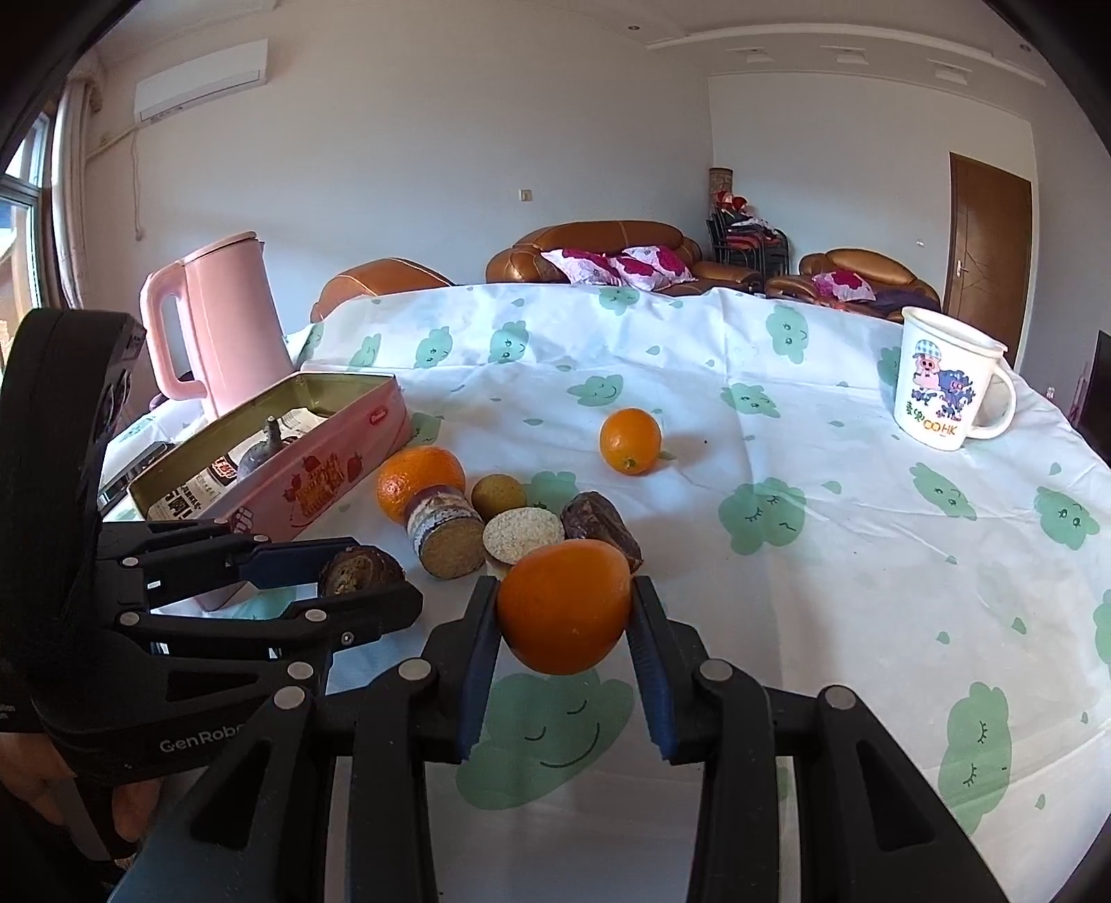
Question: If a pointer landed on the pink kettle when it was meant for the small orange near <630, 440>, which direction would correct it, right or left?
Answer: right

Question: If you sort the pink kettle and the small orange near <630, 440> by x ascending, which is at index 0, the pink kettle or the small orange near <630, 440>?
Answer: the pink kettle

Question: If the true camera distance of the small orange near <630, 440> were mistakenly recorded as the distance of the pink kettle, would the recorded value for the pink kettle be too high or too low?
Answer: too low

